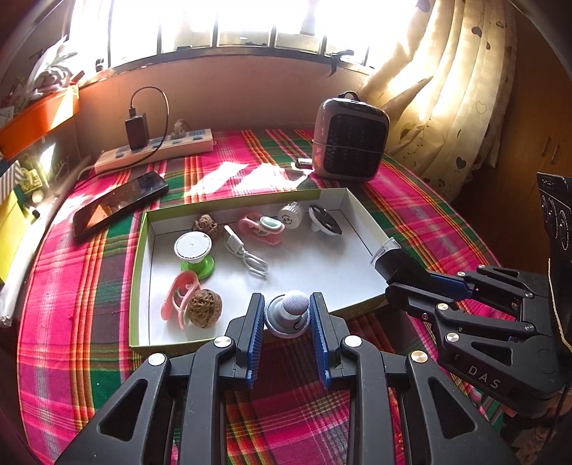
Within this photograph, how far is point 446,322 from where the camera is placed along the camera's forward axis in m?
0.09

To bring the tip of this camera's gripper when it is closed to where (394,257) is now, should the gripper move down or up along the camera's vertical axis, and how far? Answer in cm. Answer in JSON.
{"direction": "up", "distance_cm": 2.4}

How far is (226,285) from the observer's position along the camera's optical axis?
0.19 metres

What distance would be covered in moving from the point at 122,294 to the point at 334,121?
332mm

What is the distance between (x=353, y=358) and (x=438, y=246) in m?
0.28

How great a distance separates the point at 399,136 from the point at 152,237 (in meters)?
0.69

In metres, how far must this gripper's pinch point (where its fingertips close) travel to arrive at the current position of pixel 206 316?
0.06

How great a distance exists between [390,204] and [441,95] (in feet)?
1.80

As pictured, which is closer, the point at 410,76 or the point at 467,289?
the point at 467,289

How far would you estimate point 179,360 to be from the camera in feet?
0.23

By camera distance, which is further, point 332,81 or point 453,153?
point 453,153

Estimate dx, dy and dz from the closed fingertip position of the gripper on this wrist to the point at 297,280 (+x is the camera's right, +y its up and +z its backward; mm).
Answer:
(11, 0, -74)

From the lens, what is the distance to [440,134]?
54.3 cm

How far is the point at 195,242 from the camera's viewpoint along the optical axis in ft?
0.59

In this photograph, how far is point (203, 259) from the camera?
19.1cm

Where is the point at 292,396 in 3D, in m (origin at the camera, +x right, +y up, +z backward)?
(0.005, -0.113, -0.135)

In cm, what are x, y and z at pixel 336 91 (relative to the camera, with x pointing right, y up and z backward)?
(13.9, 41.6, -48.8)

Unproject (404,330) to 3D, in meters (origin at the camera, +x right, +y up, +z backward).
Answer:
(0.114, -0.084, -0.179)

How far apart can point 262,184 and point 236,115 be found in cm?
30.4

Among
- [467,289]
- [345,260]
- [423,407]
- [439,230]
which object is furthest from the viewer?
[439,230]

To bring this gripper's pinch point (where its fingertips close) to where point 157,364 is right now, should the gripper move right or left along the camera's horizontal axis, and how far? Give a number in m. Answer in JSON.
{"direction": "left", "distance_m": 0.045}

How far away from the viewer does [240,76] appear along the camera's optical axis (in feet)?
1.34

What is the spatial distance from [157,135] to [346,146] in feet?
1.49

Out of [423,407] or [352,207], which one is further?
[352,207]

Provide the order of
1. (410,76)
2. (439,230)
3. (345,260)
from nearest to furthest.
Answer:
(345,260) → (439,230) → (410,76)

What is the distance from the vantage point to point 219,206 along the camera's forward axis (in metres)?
0.23

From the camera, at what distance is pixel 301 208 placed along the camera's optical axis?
243 mm
